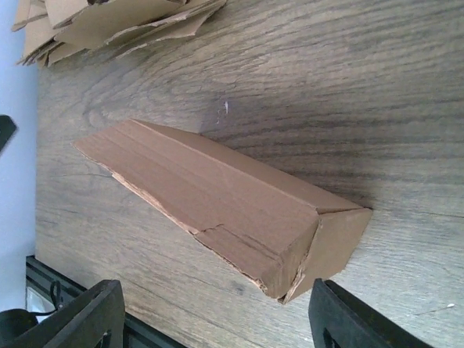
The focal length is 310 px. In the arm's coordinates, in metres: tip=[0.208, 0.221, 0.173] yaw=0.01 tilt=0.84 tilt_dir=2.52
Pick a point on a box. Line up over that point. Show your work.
Box: pixel (287, 234)
Spot straight below the gripper: (292, 269)
Offset right in the picture ≈ -0.007 m
Offset up in the picture ≈ 0.014 m
Picture right, in the arm's axes = (cos(yaw), sin(yaw)) = (cos(0.01), sin(0.01)) = (1.000, 0.010)
Picture up, in the arm's axes = (-sin(yaw), cos(yaw)) = (-0.010, 1.000)
Move = offset right * picture right + offset up * picture up = -0.007 * (1.000, 0.010) + 0.014 * (-0.010, 1.000) = (-0.007, 0.014) m
Goal = tip + move = (0.208, 0.221) + (-0.007, 0.014) = (0.201, 0.235) m
Length of the move = sqrt((-0.007)^2 + 0.014^2) = 0.016 m
Lined up to begin with (within 0.02 m)? 0.016 < 0.02, so yes
